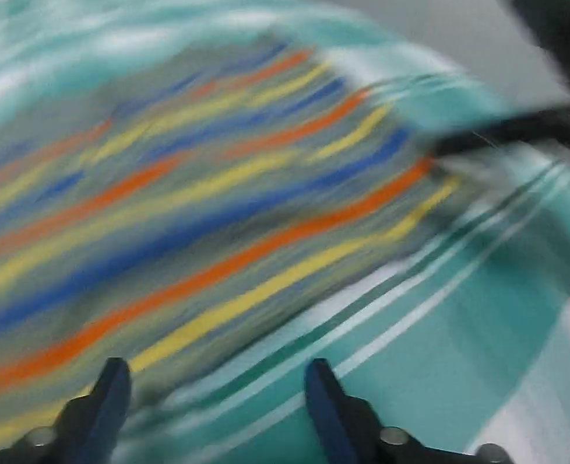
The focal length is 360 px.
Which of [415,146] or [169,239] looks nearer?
[169,239]

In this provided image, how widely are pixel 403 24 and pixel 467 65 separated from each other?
278mm

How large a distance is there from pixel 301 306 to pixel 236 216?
0.066 metres

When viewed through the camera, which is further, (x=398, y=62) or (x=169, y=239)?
(x=398, y=62)

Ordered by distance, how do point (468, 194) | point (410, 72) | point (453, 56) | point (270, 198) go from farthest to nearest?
point (453, 56)
point (410, 72)
point (468, 194)
point (270, 198)

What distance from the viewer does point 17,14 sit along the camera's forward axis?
576mm

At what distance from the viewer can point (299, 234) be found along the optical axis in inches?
8.06

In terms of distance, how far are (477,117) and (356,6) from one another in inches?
44.87

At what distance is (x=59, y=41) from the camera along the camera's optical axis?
371 millimetres

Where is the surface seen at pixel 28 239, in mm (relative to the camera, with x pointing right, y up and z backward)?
(-148, -1, -172)

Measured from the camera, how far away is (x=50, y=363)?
13.2 cm

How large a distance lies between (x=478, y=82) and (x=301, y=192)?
0.409 m

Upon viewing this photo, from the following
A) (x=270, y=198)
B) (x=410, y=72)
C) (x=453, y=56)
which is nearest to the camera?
(x=270, y=198)

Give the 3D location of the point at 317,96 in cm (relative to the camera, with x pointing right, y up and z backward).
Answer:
(3.3, 12.2, -31.1)

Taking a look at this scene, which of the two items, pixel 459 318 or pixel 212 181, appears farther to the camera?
pixel 212 181

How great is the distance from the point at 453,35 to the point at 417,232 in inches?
43.30

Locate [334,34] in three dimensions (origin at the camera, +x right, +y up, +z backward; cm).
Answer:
(7.7, 26.4, -42.9)

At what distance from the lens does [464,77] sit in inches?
17.21

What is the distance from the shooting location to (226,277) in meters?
0.178

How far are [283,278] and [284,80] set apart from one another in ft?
0.704

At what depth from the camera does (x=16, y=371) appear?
0.125 meters

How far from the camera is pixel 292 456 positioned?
0.128 metres

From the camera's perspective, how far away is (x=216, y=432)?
0.422 ft
